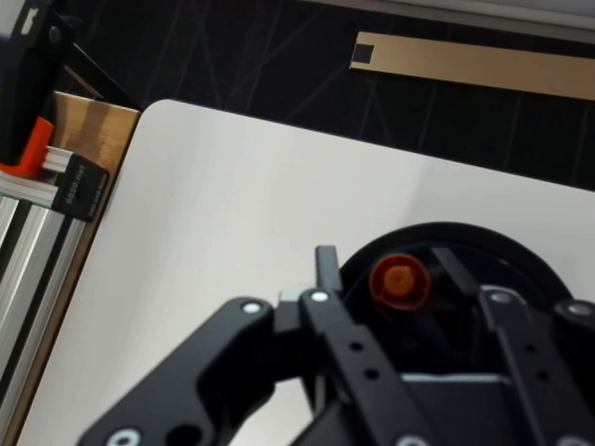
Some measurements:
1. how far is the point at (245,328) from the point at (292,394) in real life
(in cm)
around 17.8 centimeters
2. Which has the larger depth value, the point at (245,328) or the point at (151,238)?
the point at (151,238)
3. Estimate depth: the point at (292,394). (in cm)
around 27.0 centimeters
